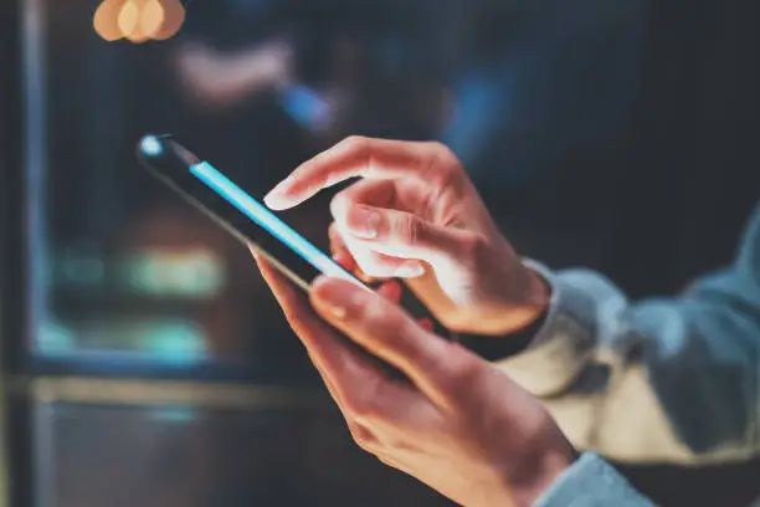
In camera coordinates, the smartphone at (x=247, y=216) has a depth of 40.2 cm.
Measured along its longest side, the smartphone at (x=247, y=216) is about 14.3 cm.
